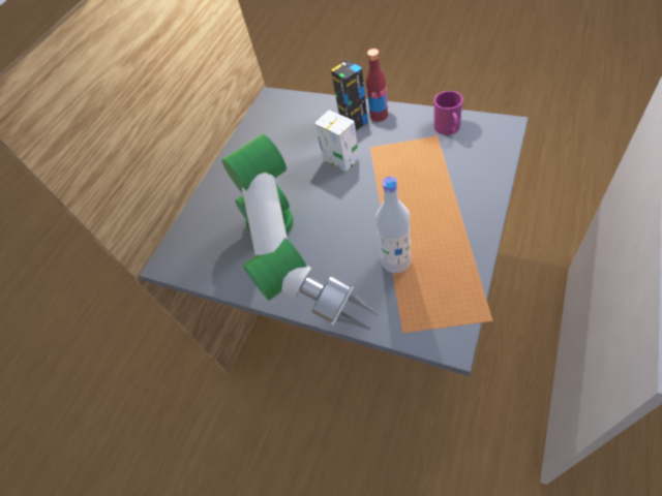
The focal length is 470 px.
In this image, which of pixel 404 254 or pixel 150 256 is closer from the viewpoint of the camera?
pixel 404 254

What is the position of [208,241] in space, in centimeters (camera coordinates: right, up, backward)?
(-35.2, 1.9, -135.5)

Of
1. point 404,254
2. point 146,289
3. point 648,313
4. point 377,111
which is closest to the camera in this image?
point 648,313

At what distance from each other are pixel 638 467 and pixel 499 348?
562 mm

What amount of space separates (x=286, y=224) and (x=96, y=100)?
21.28 inches

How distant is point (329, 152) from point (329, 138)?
2.40 inches

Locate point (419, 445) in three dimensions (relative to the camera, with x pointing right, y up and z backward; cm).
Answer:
(31.5, -70.6, -168.2)

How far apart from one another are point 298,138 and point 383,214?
2.024 feet

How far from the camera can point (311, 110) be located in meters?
1.611

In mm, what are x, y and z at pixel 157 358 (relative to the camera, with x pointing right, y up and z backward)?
(-751, -478, -2045)

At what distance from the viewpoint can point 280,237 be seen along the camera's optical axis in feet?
3.396

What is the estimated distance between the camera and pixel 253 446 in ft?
5.808

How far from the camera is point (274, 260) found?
1008mm

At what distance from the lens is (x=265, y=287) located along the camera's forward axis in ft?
3.278

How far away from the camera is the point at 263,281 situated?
3.267 ft

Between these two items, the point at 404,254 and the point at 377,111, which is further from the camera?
the point at 377,111

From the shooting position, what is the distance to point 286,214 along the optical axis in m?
1.320

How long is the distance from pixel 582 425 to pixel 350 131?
98.3 centimetres

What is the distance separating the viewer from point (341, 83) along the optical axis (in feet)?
4.522

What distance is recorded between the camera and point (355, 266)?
4.032ft

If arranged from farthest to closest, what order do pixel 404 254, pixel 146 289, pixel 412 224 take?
pixel 146 289 → pixel 412 224 → pixel 404 254

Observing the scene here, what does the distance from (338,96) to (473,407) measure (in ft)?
3.917
